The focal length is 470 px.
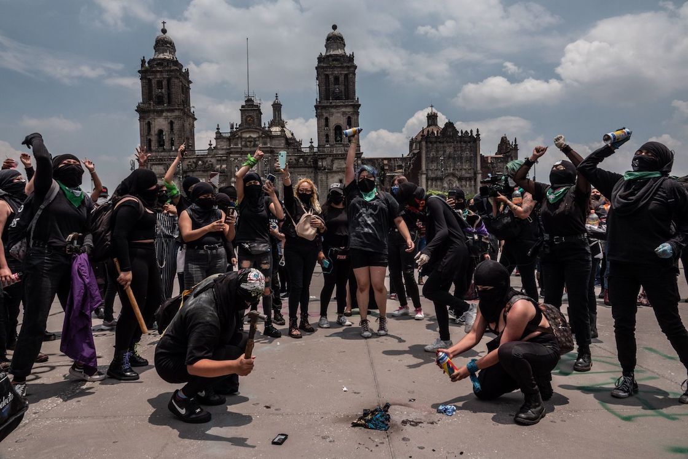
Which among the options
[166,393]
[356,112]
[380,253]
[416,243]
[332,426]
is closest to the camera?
[332,426]

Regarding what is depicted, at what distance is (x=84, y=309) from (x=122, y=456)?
172cm

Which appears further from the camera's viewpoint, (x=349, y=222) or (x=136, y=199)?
(x=349, y=222)

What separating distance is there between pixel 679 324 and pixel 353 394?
8.61 ft

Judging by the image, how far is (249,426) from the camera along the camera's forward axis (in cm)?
326

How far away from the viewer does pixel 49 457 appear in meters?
2.82

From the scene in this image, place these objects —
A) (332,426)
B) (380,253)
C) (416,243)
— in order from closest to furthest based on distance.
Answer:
(332,426)
(380,253)
(416,243)

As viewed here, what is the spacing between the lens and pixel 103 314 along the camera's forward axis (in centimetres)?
711

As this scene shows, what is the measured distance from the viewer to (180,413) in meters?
3.31

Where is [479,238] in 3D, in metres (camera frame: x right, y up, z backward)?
(1.89, -0.13, -6.58)

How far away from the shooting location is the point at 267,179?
5.66 meters

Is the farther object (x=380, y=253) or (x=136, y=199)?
(x=380, y=253)

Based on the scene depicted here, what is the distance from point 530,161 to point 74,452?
14.6 feet

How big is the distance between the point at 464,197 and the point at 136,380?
221 inches

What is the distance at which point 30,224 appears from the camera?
3922mm

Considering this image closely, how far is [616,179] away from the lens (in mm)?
4078

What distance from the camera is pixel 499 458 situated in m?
2.82

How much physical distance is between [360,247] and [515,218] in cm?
196

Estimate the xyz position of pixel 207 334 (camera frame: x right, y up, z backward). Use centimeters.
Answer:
(-90, -69, -311)

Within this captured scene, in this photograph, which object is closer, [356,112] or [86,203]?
[86,203]

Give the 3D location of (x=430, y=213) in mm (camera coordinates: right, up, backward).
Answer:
(962, 177, -5207)

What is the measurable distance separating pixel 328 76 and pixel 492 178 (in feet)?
216

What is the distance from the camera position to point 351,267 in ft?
20.7
